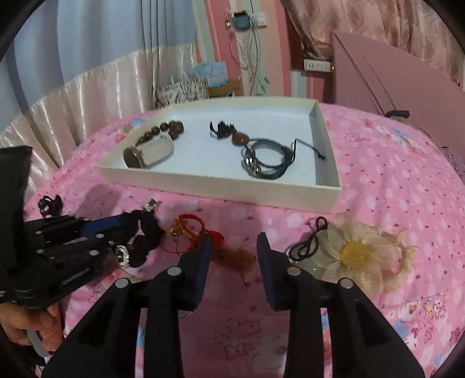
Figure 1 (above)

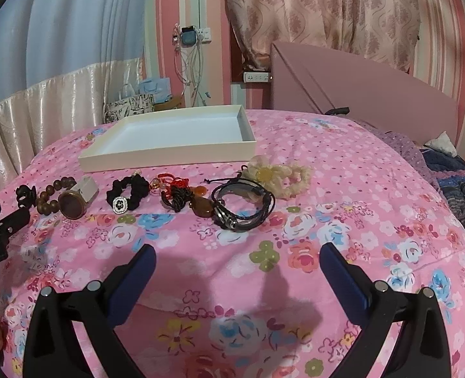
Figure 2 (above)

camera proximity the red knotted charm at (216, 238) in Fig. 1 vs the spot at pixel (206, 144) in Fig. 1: the red knotted charm at (216, 238) in Fig. 1
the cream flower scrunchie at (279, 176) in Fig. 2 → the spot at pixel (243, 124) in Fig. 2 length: 0.234 m
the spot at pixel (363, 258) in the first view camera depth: 0.091 m
